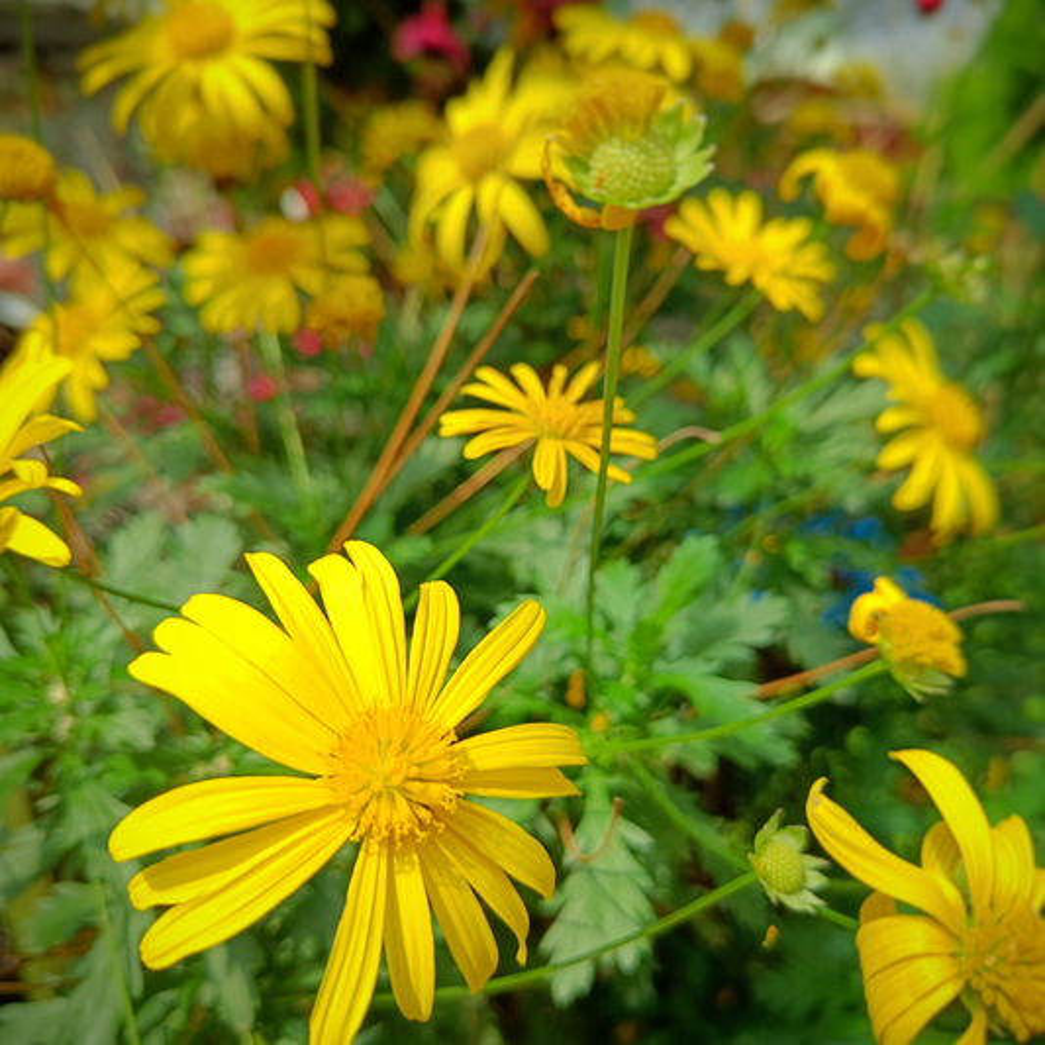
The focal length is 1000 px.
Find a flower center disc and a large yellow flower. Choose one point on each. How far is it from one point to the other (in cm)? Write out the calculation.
Flower center disc: at (395, 775), depth ≈ 11.7 cm
Large yellow flower: at (349, 781), depth ≈ 11.8 cm
Gap in the image plane ≈ 0.5 cm
Depth gap = 11.8 − 11.7 = 0.1 cm
Distance = √(gap in the image plane² + depth gap²) = √(0.5² + 0.1²) = 0.5 cm
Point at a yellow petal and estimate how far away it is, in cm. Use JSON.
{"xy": [214, 812], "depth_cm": 10.8}
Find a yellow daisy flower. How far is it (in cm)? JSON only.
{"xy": [487, 165], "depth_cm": 23.1}
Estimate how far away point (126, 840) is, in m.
0.104
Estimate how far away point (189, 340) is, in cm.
26.0
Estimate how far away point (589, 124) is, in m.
0.118
